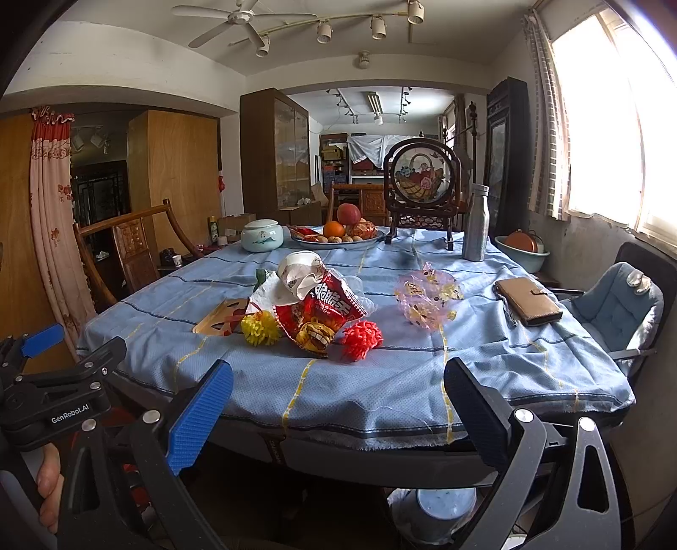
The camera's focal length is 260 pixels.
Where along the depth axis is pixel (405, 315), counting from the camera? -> That's 0.404 m.
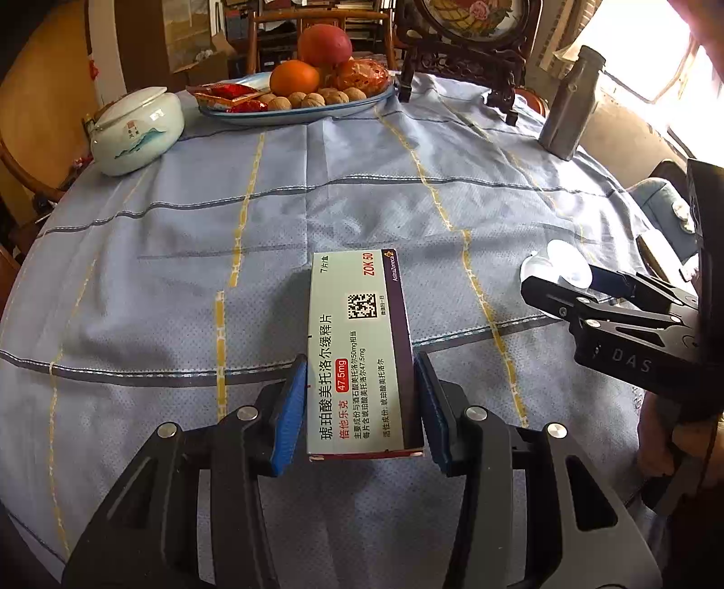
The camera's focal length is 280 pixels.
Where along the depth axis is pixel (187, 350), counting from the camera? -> That's 0.126 m.
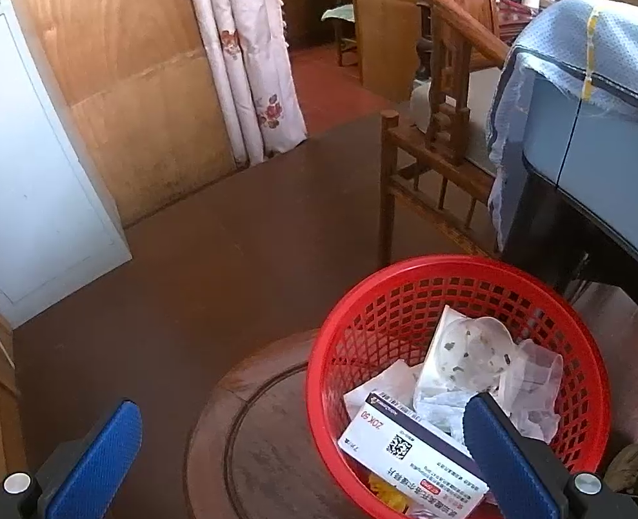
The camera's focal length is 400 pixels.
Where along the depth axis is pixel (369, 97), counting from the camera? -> That's 2.031 m.
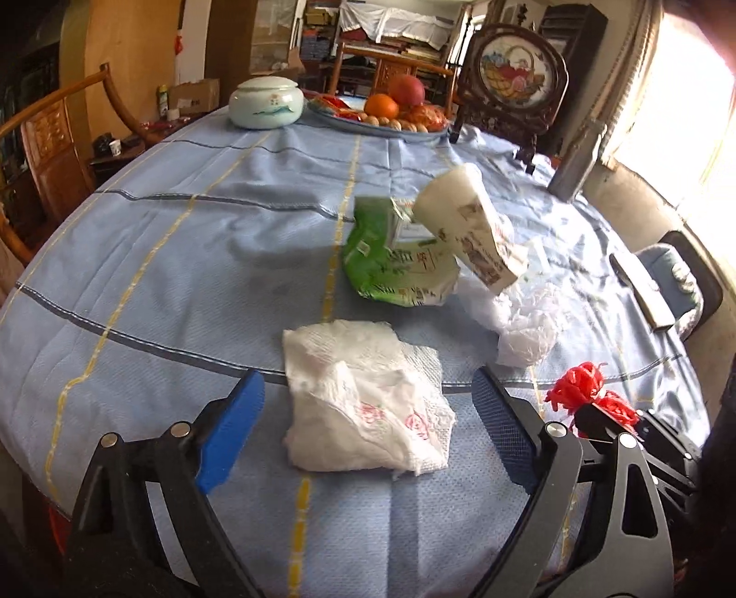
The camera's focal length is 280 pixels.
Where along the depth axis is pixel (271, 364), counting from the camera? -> That's 0.153 m.
